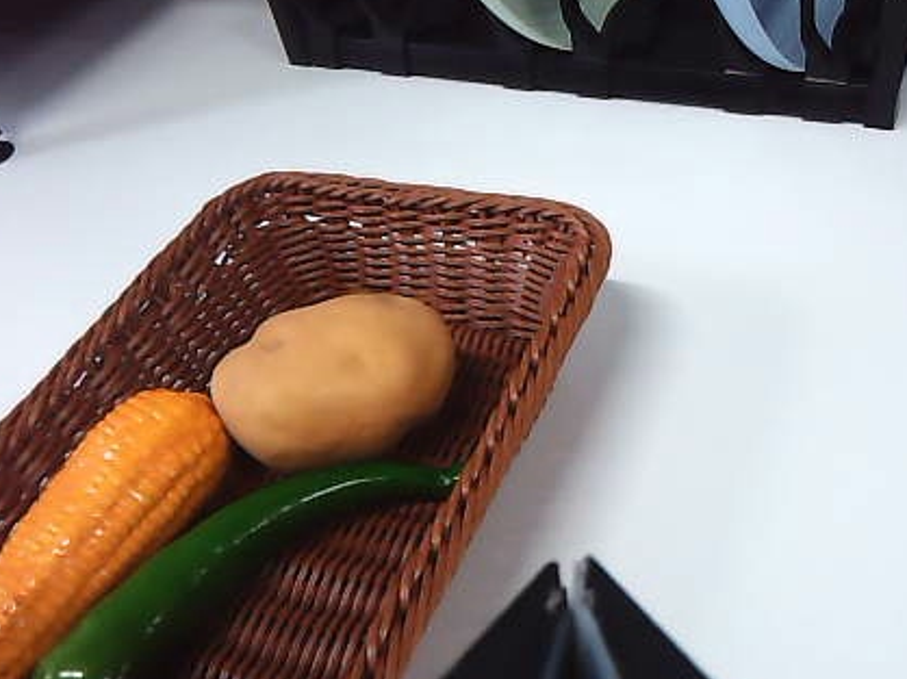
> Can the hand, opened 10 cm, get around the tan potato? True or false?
true
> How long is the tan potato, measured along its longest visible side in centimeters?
9.1 cm
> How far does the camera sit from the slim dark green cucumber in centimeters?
33.7 cm
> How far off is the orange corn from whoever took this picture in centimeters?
33.2 cm
